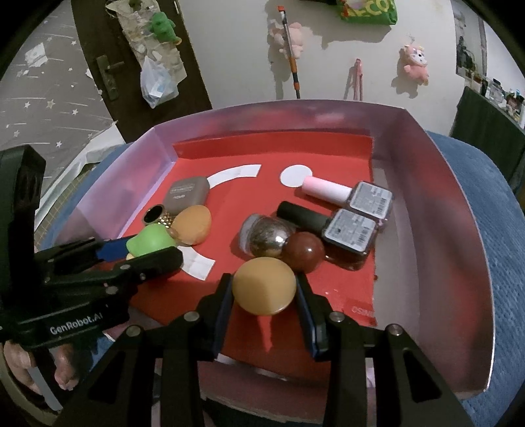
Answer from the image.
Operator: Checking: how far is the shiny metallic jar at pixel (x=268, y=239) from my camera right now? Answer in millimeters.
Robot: 129 mm
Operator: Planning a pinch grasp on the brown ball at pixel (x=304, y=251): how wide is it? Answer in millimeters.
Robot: 25 mm
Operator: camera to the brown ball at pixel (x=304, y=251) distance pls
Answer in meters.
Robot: 0.118 m
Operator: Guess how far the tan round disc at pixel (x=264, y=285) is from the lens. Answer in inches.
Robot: 4.4 in
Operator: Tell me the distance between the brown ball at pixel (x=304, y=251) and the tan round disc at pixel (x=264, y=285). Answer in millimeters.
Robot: 31 mm
